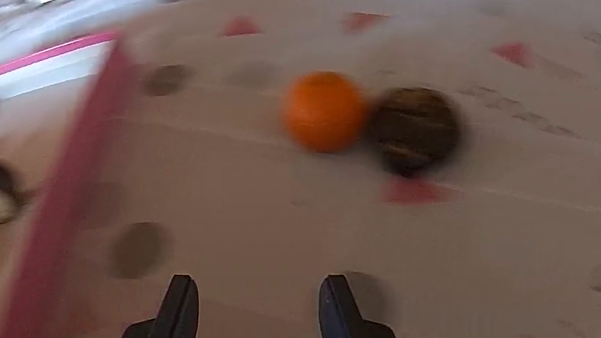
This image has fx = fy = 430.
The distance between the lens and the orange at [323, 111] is 19 centimetres.
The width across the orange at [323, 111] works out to 4 centimetres.
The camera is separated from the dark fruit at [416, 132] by 18 centimetres.
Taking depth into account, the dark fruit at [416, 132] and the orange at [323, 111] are 4 centimetres apart.
